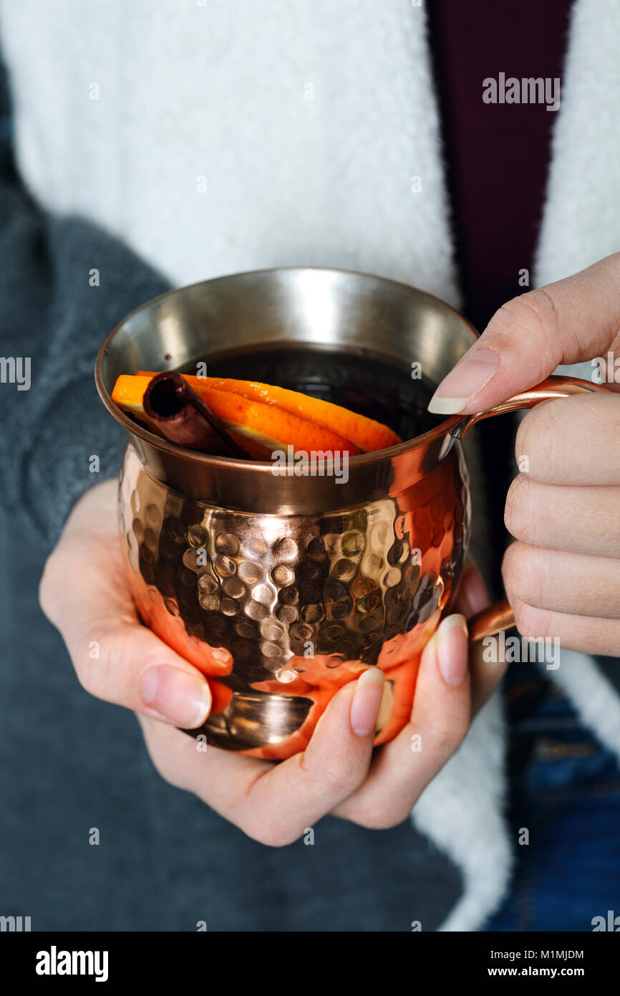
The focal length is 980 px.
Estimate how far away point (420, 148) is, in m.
0.31
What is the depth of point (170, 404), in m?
0.20
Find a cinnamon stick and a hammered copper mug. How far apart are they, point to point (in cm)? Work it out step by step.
Cinnamon stick: pixel (186, 416), depth ≈ 19.9 cm
Hammered copper mug: pixel (296, 535), depth ≈ 21.3 cm
Gap in the image plane ≈ 3.3 cm
Depth gap = 21.3 − 19.9 = 1.4 cm
Distance = √(gap in the image plane² + depth gap²) = √(3.3² + 1.4²) = 3.6 cm
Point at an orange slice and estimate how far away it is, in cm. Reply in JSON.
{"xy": [305, 410], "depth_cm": 22.0}
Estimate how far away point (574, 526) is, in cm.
23.1
